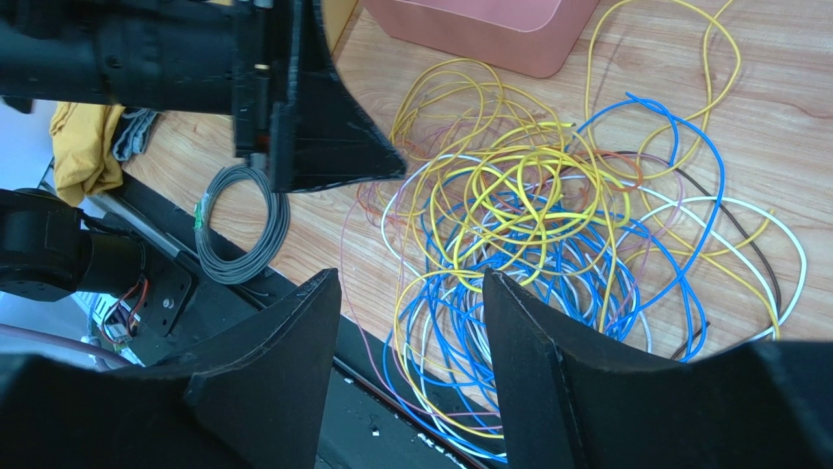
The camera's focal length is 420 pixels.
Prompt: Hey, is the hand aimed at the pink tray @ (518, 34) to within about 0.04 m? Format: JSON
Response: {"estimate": false}

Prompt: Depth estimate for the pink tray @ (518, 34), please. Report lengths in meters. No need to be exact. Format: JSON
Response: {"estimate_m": 0.27}

